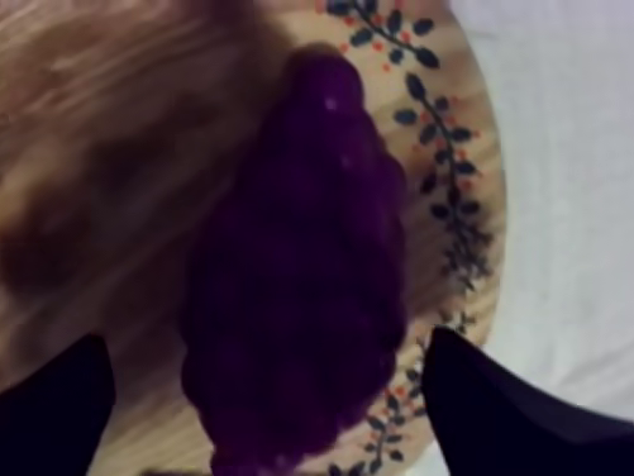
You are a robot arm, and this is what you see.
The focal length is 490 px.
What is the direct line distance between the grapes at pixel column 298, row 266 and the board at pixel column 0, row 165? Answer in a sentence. distance from the grapes at pixel column 298, row 266 to the board at pixel column 0, row 165 is roughly 9.7 cm
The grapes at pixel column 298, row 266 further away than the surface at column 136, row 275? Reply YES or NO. NO
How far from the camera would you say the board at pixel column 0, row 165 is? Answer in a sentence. Relative to the camera, the board at pixel column 0, row 165 sits at a depth of 12.6 cm.
